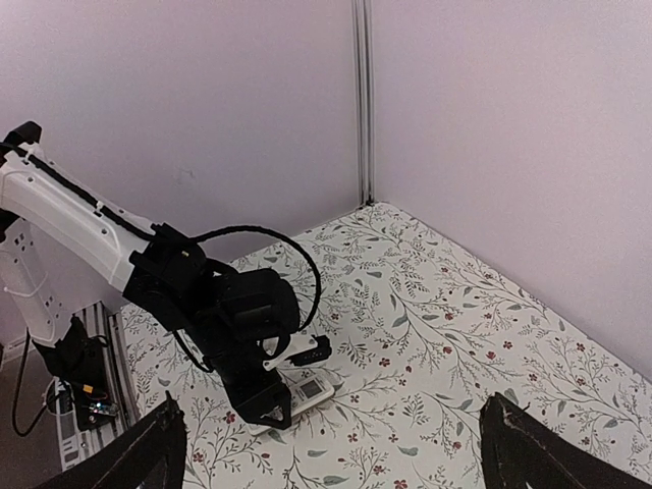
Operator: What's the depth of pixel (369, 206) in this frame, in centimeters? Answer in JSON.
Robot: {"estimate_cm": 96.6}
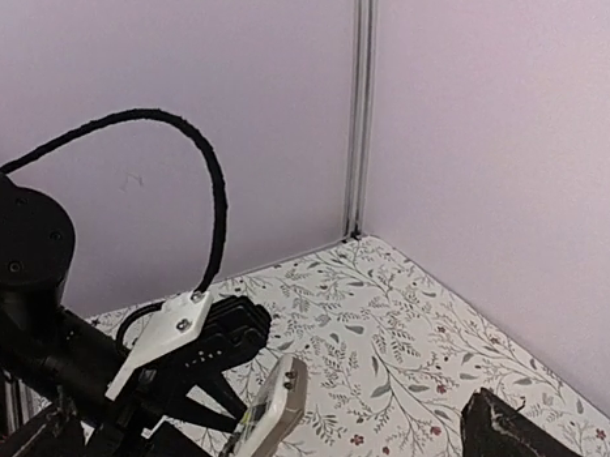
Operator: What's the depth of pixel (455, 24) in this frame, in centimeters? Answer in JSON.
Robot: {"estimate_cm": 62.4}
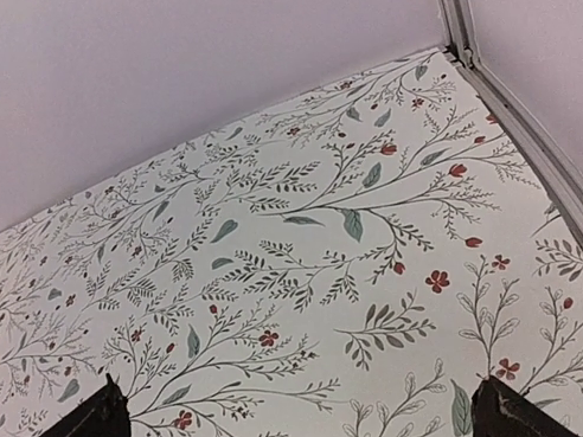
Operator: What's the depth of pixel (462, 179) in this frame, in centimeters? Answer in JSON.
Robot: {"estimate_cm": 30.8}
